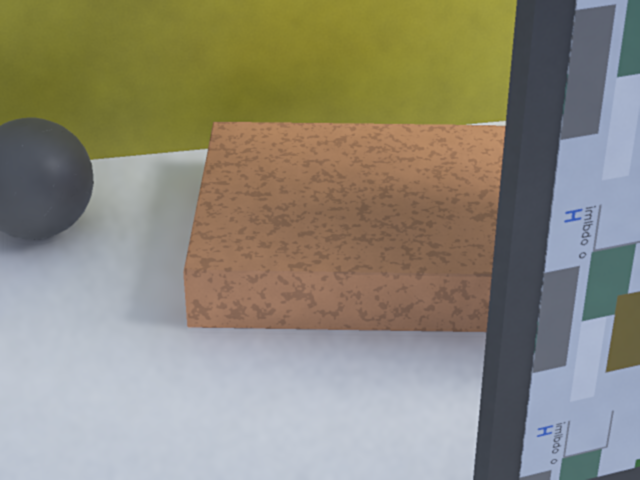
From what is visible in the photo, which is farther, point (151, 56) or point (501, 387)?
point (151, 56)

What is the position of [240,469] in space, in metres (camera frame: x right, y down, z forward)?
(-0.030, 0.086, 0.476)

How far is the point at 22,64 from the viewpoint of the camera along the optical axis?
629mm

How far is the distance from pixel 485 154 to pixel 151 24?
0.578 feet

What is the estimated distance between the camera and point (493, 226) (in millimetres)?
557

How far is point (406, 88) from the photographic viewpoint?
0.677 m

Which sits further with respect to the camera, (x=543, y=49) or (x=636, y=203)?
(x=636, y=203)

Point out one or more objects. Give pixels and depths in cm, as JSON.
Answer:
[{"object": "ball", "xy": [41, 178], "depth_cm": 56.8}]

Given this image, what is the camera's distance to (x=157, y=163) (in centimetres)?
66.2

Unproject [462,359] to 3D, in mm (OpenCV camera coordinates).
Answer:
(59, 50, 530)

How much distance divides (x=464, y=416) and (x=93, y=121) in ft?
0.868

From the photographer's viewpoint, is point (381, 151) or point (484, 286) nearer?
point (484, 286)

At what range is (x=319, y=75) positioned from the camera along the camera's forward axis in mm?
663

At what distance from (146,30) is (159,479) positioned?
25.1cm

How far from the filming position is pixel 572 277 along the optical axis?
295 millimetres

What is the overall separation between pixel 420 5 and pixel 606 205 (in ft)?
1.254

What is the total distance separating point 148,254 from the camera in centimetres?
59.3

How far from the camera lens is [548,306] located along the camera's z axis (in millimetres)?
297
